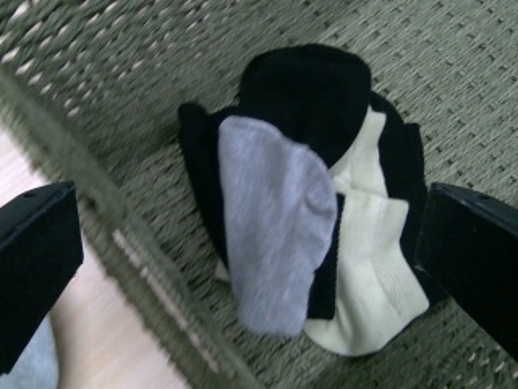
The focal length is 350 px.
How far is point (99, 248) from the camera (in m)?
0.109
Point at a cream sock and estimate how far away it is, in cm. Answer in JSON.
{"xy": [369, 274], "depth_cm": 19.1}
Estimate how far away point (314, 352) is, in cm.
20.9
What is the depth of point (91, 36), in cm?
17.2
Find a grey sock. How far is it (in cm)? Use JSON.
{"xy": [275, 235], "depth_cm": 13.7}
